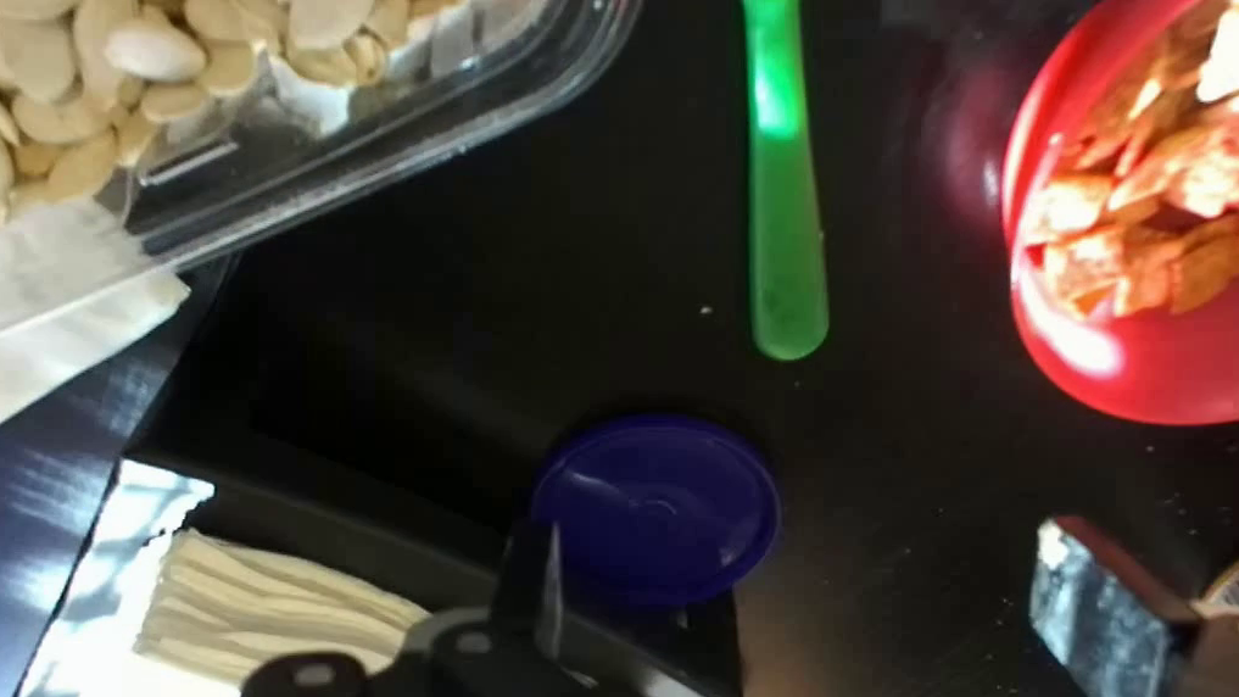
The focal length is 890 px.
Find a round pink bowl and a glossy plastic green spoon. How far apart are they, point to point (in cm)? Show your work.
Round pink bowl: pixel (1207, 364), depth: about 25.7 cm
Glossy plastic green spoon: pixel (787, 232), depth: about 24.9 cm
Difference across the image: about 12.7 cm
Depth difference = 25.7 - 24.9 = 0.8 cm
Distance = sqrt(difference across the image^2 + depth difference^2) = sqrt(12.7^2 + 0.8^2) = 12.7 cm
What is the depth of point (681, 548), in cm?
33.1
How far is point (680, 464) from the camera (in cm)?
30.5
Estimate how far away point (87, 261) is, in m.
0.201
